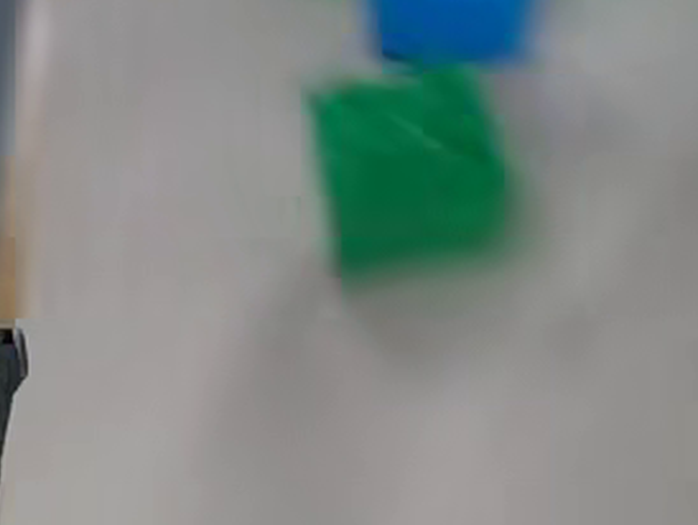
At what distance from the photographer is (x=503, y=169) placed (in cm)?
18.0

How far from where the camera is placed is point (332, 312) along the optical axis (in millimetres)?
179

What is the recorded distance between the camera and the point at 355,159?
0.18m

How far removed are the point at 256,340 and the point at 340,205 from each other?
0.03 meters

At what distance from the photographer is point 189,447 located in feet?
0.54

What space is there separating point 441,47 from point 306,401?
8.4 cm

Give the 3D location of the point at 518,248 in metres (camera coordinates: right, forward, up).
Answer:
(0.031, 0.184, 0.003)

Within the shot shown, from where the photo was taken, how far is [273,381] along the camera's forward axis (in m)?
0.17

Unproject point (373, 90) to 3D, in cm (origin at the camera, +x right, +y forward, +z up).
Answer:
(0.4, 18.9, 3.2)

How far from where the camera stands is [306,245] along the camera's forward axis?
187mm

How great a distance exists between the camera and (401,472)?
160mm

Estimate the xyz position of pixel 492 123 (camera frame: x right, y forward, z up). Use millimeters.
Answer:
(26, 184, 25)

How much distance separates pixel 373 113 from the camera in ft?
0.60

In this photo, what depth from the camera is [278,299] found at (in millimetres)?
181

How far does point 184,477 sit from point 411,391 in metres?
0.04
